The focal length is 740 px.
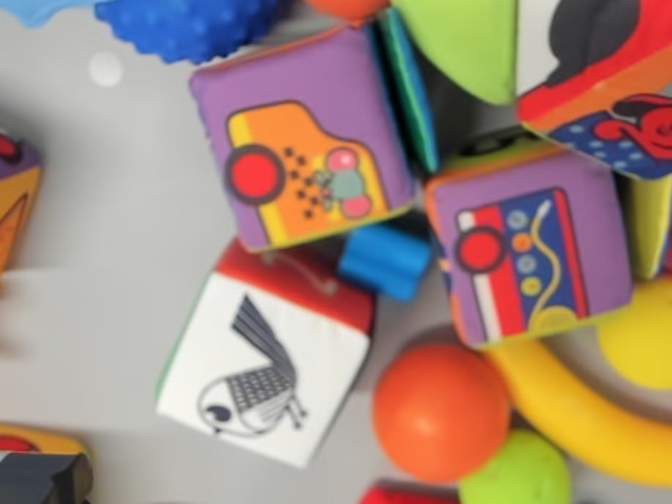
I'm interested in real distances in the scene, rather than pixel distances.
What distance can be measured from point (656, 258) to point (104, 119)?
0.279 m

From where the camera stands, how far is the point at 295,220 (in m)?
0.319

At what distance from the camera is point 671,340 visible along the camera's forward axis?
0.349 meters

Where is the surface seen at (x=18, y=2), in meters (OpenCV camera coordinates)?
(-0.124, -0.098, 0.311)

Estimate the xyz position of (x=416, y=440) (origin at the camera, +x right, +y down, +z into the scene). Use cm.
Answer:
(4.0, 9.3, 36.2)

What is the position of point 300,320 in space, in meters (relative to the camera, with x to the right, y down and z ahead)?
(-0.016, 0.031, 0.333)

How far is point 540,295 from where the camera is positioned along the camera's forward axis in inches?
12.74

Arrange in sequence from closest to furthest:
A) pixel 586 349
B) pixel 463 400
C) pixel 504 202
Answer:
1. pixel 504 202
2. pixel 463 400
3. pixel 586 349

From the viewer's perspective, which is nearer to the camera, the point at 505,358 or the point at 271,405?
the point at 271,405

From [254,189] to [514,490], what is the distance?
21.0 cm

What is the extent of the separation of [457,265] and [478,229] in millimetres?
19

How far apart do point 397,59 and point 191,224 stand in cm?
15.9

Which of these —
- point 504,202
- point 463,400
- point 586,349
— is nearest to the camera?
point 504,202

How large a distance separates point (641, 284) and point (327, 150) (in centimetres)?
17.2

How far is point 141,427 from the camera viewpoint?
0.443 m

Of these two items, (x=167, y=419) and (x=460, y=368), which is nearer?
(x=460, y=368)

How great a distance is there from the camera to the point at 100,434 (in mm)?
446

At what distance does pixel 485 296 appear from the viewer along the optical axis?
12.86 inches

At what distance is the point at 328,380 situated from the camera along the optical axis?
340mm

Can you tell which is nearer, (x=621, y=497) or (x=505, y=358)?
(x=505, y=358)

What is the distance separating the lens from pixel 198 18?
1.011 ft

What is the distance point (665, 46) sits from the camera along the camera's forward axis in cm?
22.5

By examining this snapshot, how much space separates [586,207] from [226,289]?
0.160 metres
